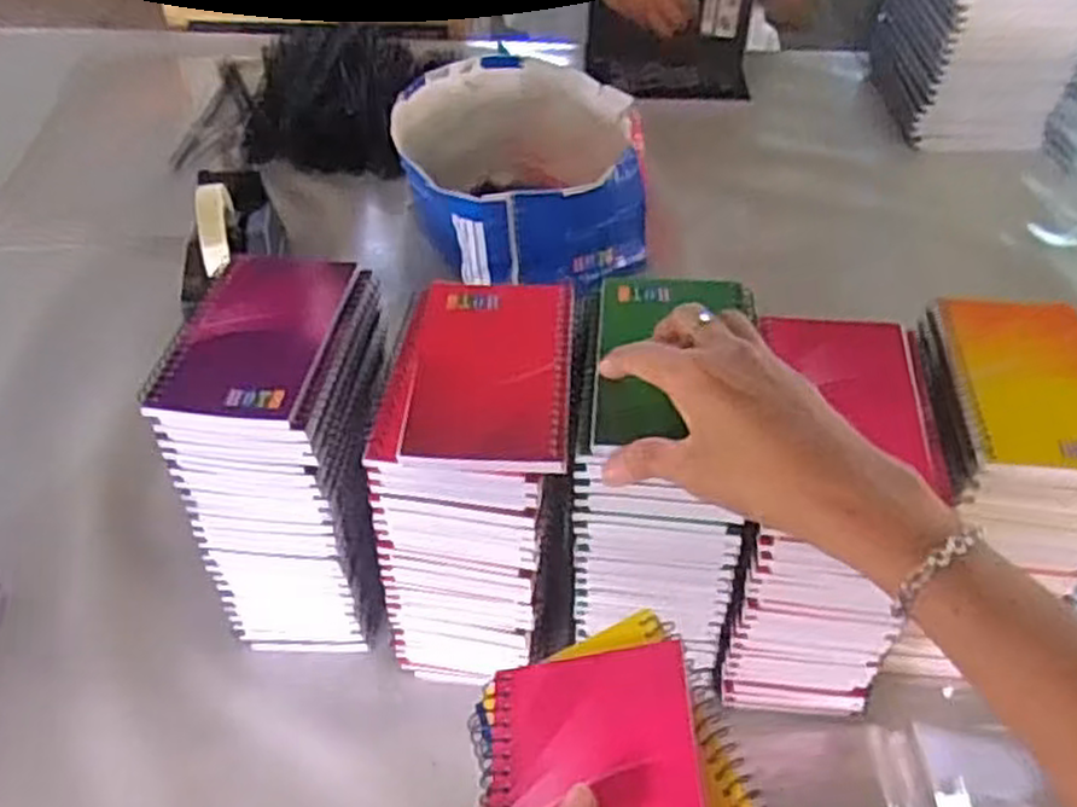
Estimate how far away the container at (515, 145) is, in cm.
89.8
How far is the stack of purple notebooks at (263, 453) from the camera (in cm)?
58.6
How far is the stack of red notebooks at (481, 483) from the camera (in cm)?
56.9
